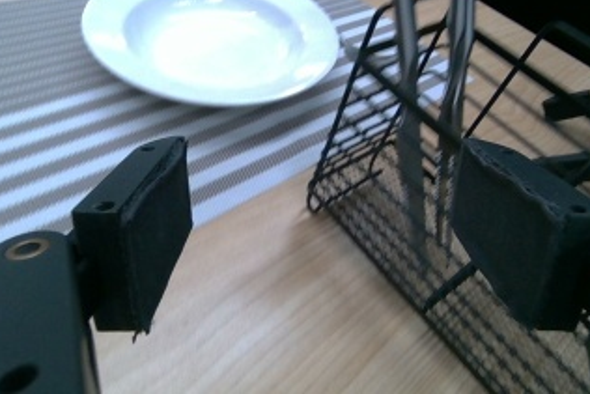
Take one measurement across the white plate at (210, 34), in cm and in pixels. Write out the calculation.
Actual size ≈ 20.5 cm
Edge pixels: (84, 35), (337, 35)
Size in the image = 337 - 84 = 253 px
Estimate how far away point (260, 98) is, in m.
0.288
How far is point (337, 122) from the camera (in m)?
0.222
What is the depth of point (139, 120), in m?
0.302
